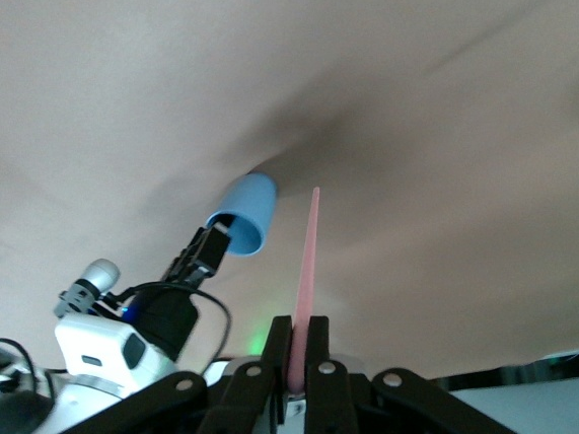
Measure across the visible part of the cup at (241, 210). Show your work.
True size ≈ 7.8 cm
Endpoints: (223, 197), (268, 229)
Size in the image = sqrt((268 - 223)^2 + (229 - 197)^2) = 55 px
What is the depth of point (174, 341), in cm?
36.7
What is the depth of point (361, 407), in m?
0.106
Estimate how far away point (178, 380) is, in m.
0.109
